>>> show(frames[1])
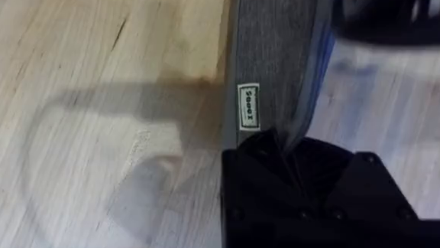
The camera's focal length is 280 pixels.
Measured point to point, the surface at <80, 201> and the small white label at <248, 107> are 160 mm apart.
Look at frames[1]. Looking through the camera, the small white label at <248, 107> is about 206 mm away.
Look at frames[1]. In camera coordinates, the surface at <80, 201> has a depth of 230 mm.
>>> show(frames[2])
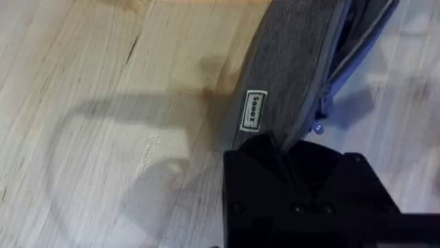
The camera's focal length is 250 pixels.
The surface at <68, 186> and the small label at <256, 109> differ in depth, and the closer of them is the small label at <256, 109>.
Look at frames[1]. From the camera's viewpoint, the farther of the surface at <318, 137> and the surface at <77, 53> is the surface at <318, 137>.
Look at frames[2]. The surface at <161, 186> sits 245 mm from the camera.
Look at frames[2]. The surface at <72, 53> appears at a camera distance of 239 mm.
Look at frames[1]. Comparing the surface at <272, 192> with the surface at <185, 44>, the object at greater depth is the surface at <185, 44>.
